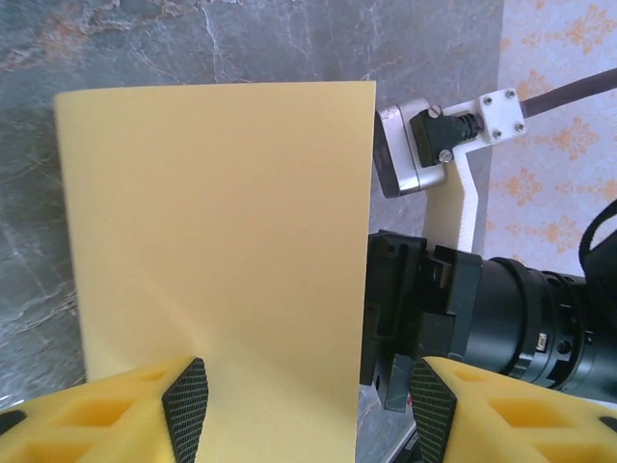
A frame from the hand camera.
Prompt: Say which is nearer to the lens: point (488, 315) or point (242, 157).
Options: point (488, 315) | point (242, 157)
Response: point (242, 157)

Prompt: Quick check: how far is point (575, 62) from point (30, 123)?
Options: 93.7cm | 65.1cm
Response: 65.1cm

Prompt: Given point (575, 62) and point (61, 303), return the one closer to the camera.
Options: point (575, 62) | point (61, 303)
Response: point (61, 303)

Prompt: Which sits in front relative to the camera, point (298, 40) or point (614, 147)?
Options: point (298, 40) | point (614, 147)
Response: point (298, 40)

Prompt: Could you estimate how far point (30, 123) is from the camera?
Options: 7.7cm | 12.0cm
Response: 12.0cm

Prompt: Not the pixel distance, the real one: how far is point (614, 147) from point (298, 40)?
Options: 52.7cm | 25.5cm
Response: 52.7cm

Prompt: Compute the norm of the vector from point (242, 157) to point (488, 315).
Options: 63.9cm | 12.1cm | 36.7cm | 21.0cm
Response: 12.1cm

